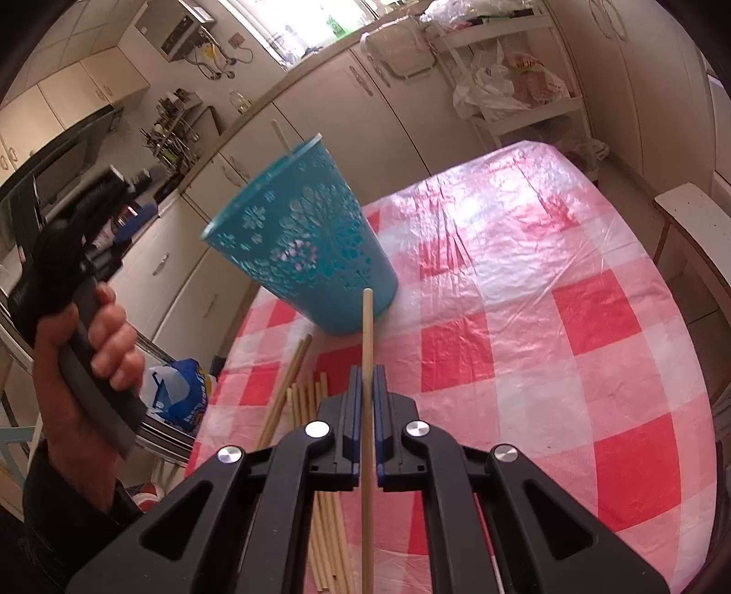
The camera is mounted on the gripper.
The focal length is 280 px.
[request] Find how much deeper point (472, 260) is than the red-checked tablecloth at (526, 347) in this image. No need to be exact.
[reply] About 3 inches.
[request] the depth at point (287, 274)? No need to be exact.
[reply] About 8 inches.
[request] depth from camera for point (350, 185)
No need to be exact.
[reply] About 45 inches.
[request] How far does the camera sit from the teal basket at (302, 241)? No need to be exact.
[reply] About 8 inches.
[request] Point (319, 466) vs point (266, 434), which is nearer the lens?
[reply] Point (319, 466).
